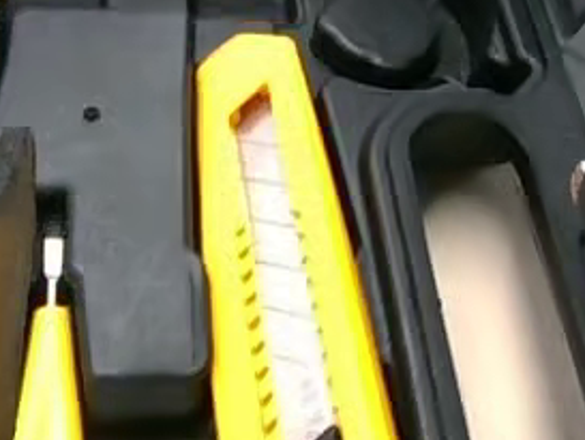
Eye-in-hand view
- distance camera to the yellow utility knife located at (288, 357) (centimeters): 15.1
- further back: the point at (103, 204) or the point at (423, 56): point at (423, 56)
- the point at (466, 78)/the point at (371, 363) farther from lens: point at (466, 78)
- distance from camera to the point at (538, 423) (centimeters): 16.7
